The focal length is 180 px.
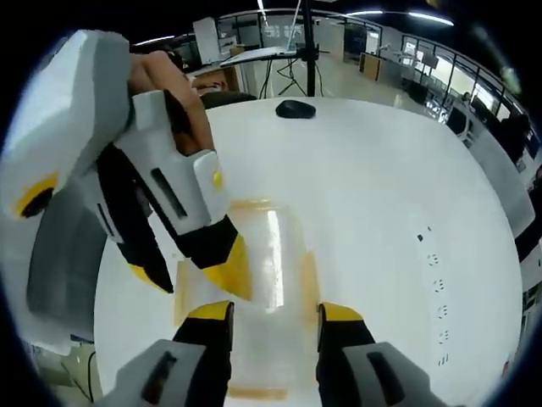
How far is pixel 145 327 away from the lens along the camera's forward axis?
0.173 metres

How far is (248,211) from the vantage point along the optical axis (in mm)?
259

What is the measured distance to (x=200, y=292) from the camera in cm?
20.3

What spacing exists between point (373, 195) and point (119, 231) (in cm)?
31.7

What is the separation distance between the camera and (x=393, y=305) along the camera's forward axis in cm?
16.5

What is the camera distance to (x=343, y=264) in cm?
20.5

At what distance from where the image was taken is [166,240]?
0.810 ft

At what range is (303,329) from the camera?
0.170 meters

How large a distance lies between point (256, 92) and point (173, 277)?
2173 mm

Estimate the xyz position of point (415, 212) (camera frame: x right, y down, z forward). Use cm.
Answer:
(24.2, -0.7, 22.9)

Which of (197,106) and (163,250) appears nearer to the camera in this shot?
(197,106)

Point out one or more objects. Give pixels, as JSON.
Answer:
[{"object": "tripod pole", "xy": [306, 34]}]

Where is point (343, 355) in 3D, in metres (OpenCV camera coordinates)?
(0.027, 0.053, 0.048)

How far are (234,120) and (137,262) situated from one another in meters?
0.427

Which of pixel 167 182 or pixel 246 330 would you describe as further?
pixel 246 330

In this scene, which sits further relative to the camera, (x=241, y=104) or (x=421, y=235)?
(x=241, y=104)

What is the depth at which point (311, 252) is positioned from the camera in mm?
218

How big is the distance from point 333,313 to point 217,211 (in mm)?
83
